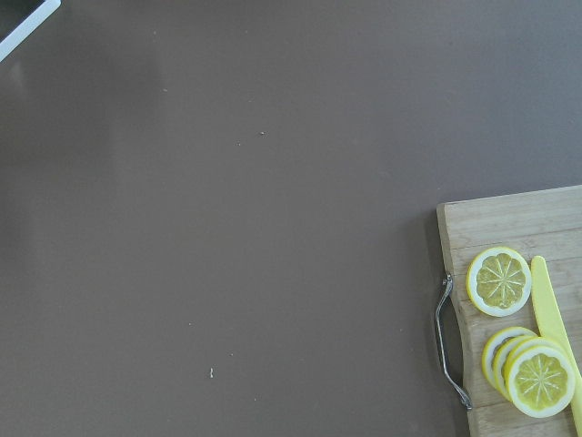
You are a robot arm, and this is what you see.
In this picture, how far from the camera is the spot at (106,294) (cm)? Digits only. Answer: 34.3
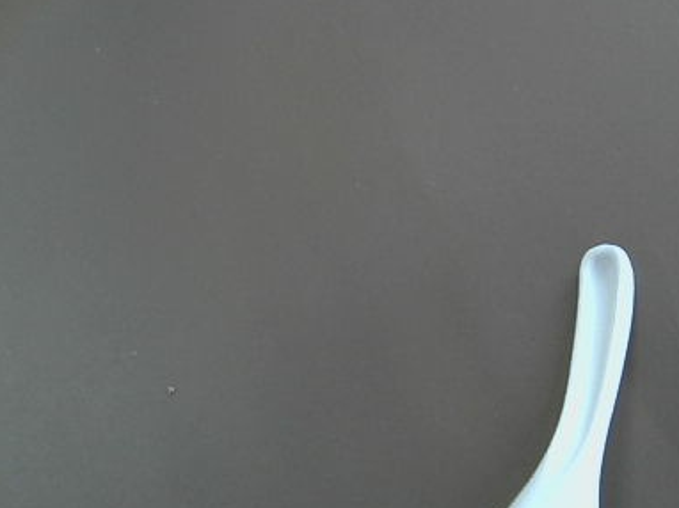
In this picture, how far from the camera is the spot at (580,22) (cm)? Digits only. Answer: 29.8
